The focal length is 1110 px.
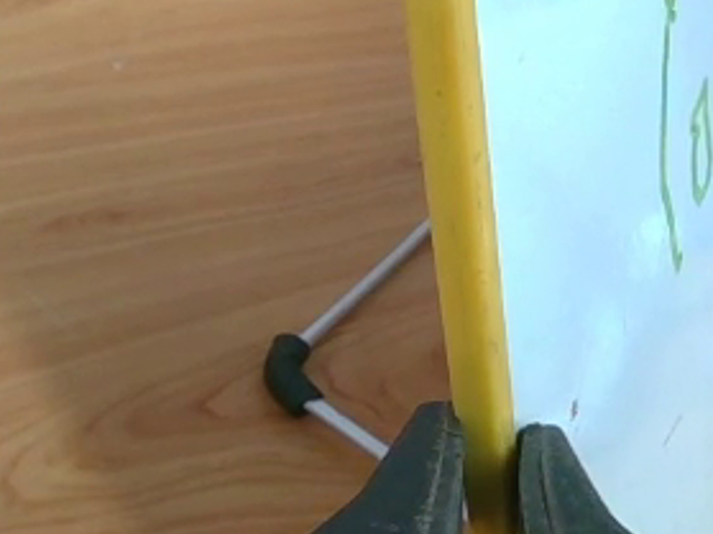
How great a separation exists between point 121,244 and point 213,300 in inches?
1.19

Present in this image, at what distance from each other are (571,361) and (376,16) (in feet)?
1.07

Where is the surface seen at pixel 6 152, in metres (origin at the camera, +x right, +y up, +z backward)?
(-0.098, 0.032, -0.330)

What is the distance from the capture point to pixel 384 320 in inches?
13.69

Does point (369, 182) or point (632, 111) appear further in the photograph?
point (369, 182)

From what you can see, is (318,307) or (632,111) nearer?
(632,111)

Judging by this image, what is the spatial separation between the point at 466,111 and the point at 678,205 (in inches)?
3.22

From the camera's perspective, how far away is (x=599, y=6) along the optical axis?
142 mm

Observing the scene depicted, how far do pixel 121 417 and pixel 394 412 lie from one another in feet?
0.26

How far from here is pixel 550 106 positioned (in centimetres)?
13.3

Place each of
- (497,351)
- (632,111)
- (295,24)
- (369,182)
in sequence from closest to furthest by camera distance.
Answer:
1. (497,351)
2. (632,111)
3. (369,182)
4. (295,24)

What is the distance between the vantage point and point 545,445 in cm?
12.4

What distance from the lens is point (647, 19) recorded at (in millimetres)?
158

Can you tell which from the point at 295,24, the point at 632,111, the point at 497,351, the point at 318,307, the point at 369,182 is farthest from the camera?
the point at 295,24

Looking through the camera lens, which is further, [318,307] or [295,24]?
[295,24]

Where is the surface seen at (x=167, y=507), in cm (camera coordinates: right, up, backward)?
(-4.5, -5.9, -27.7)

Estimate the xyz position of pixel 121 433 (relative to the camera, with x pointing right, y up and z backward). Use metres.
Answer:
(-0.058, -0.042, -0.285)

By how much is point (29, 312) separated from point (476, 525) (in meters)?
0.19

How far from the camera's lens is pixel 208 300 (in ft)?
1.07

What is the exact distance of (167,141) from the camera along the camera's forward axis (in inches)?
14.16

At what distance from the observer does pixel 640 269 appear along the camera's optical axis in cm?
17.2

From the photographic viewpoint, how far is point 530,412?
0.14 m

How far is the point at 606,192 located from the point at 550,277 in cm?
2.1
